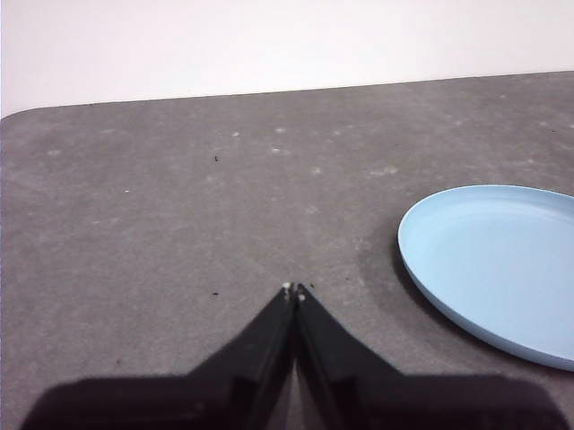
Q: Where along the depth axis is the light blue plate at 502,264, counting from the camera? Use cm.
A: 32.3 centimetres
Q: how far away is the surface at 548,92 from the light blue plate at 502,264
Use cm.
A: 54.3 centimetres
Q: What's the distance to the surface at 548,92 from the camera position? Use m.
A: 0.713 metres
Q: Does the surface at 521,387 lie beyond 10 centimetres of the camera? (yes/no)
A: no
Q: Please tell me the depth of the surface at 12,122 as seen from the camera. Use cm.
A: 64.4 centimetres
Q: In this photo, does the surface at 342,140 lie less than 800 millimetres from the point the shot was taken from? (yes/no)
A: yes
